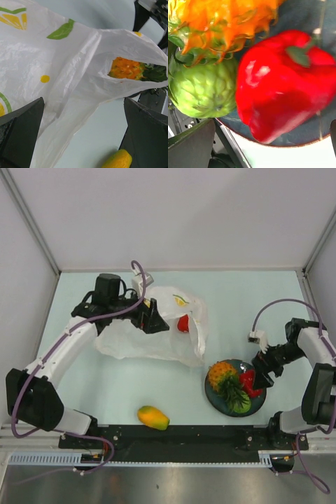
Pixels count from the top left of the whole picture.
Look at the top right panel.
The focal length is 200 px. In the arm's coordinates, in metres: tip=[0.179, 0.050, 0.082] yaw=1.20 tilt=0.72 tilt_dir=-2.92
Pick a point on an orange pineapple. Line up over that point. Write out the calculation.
Orange pineapple: pixel (225, 8)
Spot straight below the gripper: (270, 119)
Gap right in the image ≈ -0.016 m
Gap up in the image ≈ 0.075 m
Image right, in the arm's axes = (cos(yaw), sin(yaw)) = (cos(1.20), sin(1.20)) = (0.362, 0.932)
Image up, in the arm's axes = (-sin(yaw), cos(yaw)) = (-0.932, 0.362)
Move = gap right × image right + gap up × image up = -0.016 × (0.362, 0.932) + 0.075 × (-0.932, 0.362) = (-0.076, 0.012) m
Target = tip + move = (0.179, 0.050) + (-0.076, 0.012) = (0.103, 0.062) m
Length of the move = √((-0.076)² + 0.012²) = 0.077 m
Lined up already (within 0.02 m)? 0.077 ≥ 0.02, so no
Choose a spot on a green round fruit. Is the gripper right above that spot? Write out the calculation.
Green round fruit: pixel (202, 89)
Spot straight below the gripper: (270, 119)
Gap right in the image ≈ -0.062 m
Gap up in the image ≈ 0.017 m
Image right, in the arm's axes = (cos(yaw), sin(yaw)) = (cos(1.20), sin(1.20)) = (0.362, 0.932)
Image up, in the arm's axes = (-sin(yaw), cos(yaw)) = (-0.932, 0.362)
Move = gap right × image right + gap up × image up = -0.062 × (0.362, 0.932) + 0.017 × (-0.932, 0.362) = (-0.038, -0.052) m
Target = tip + move = (0.179, 0.050) + (-0.038, -0.052) = (0.141, -0.002) m
Length of the move = √((-0.038)² + (-0.052)²) = 0.064 m
Lined up (within 0.02 m)? 0.064 ≥ 0.02, so no
